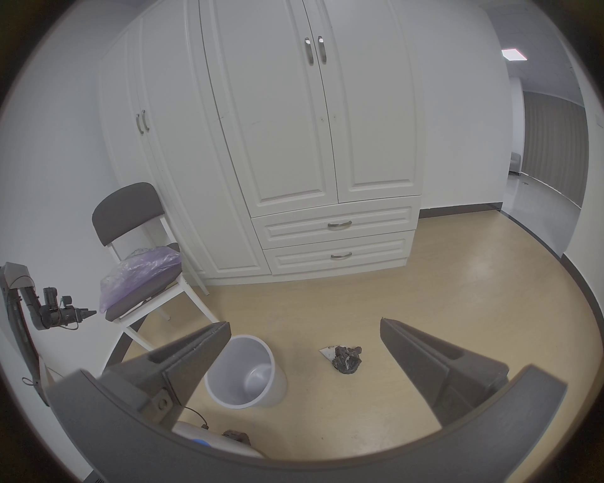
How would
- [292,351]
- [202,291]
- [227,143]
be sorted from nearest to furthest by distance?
[227,143] → [292,351] → [202,291]

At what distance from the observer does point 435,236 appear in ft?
3.407

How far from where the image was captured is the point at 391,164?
1.888ft

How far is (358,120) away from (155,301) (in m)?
1.008

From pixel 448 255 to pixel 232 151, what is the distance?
1357mm

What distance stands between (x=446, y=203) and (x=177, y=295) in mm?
2407

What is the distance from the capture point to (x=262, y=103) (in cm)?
46.9

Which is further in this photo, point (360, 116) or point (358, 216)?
point (358, 216)

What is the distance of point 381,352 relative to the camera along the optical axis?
536 millimetres

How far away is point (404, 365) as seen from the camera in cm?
6.0

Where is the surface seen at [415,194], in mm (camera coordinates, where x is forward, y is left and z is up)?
(632, -514, 215)

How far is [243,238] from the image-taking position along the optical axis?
799mm

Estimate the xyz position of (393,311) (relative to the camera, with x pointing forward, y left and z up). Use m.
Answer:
(0.676, -0.433, -0.327)

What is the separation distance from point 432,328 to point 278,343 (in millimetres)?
692

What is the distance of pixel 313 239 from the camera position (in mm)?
789

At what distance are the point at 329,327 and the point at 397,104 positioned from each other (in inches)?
37.90

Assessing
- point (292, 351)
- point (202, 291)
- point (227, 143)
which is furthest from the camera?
point (202, 291)

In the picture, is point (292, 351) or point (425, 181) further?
point (425, 181)

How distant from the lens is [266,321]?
76.6cm

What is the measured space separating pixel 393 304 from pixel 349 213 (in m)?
0.491

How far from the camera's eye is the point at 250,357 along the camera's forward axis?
20.65 inches

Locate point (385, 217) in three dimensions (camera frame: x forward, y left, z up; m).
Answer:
(0.704, -0.389, 0.115)

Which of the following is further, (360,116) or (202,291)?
(202,291)
